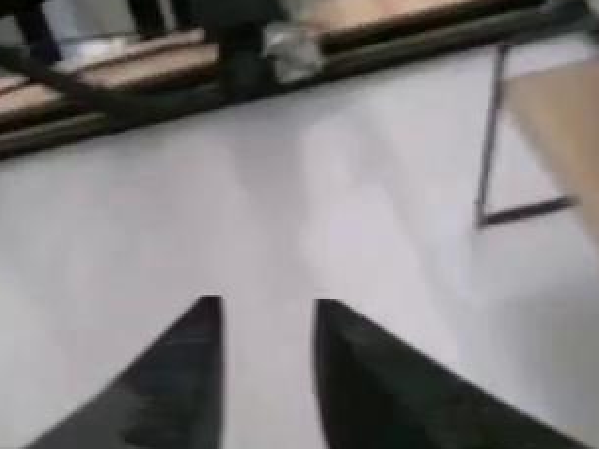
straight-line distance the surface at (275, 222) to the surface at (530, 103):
25.5 centimeters
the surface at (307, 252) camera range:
59.7 centimeters
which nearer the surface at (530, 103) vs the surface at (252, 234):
the surface at (530, 103)
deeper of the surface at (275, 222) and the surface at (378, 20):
the surface at (378, 20)
